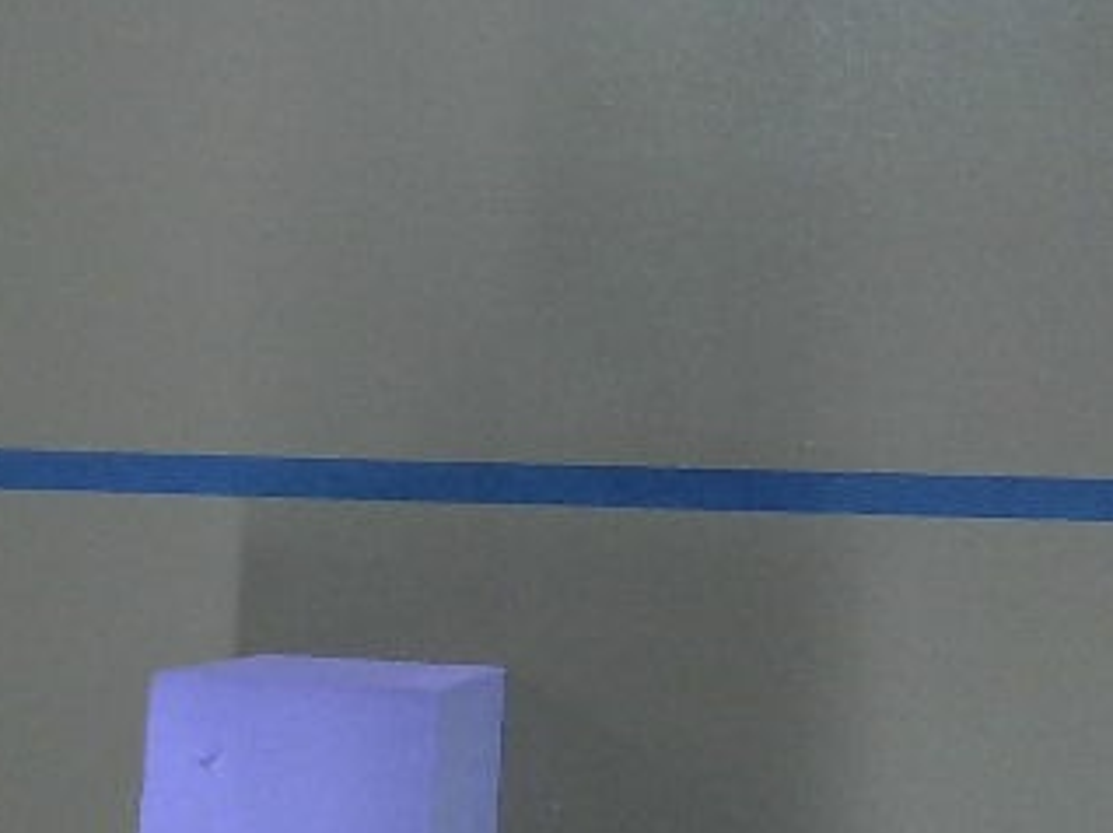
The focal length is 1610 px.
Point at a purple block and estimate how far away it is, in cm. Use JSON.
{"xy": [320, 789], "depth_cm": 32.8}
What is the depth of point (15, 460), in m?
0.402
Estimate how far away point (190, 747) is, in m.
0.331
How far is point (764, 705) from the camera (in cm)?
38.1
